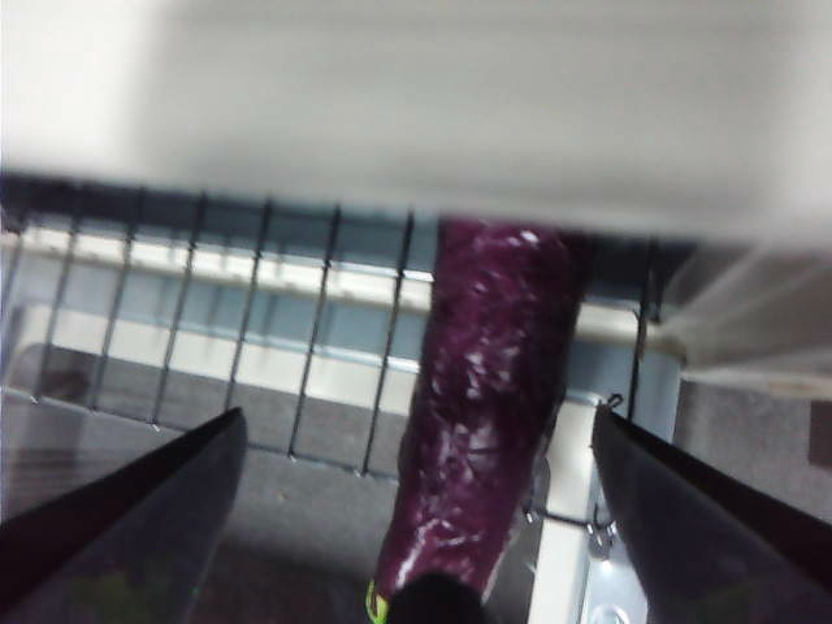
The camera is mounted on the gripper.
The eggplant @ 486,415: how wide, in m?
Roughly 0.031 m.
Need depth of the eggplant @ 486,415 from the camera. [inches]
5.0 in, roughly.
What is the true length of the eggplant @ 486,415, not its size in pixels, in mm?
I make the eggplant @ 486,415 about 78 mm.
